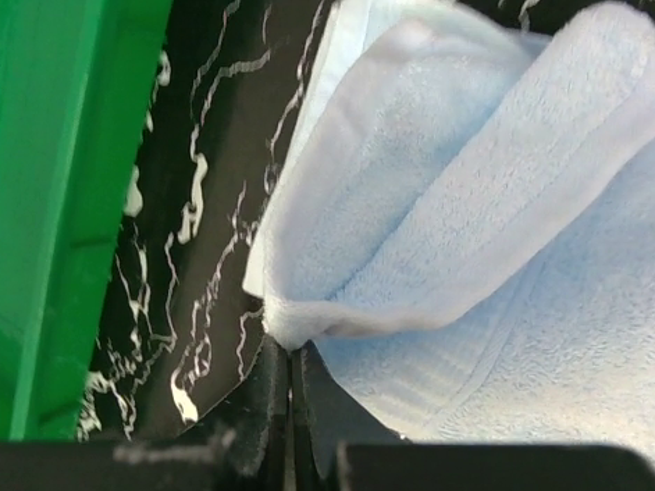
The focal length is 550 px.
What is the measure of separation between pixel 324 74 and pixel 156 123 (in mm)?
120

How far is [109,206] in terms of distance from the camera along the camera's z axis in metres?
0.320

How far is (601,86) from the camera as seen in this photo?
171 mm

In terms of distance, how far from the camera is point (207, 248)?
1.038 ft

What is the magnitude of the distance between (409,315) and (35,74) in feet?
1.055

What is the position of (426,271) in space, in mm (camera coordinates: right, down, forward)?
(31, 9, 177)

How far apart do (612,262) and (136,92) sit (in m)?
0.253

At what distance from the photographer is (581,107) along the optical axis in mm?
173

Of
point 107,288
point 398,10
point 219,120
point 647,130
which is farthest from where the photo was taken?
point 107,288

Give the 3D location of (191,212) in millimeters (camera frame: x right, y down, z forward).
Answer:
(-81, -19, 319)

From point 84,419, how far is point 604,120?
372 mm

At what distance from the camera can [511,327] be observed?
0.717 feet

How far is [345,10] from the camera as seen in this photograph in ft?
0.824

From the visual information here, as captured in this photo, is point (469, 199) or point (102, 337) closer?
point (469, 199)

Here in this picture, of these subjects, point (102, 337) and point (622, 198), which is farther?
point (102, 337)

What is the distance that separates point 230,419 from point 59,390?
30.5 cm

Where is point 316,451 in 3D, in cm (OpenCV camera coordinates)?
(-0.2, 2.8, 7.3)

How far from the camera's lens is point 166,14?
30.5cm

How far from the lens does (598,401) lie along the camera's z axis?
0.211m

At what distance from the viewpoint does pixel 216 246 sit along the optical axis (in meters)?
0.314

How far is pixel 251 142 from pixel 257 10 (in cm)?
6.7

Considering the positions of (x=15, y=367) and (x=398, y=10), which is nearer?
(x=398, y=10)

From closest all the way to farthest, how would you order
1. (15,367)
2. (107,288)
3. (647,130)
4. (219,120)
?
(647,130), (219,120), (107,288), (15,367)
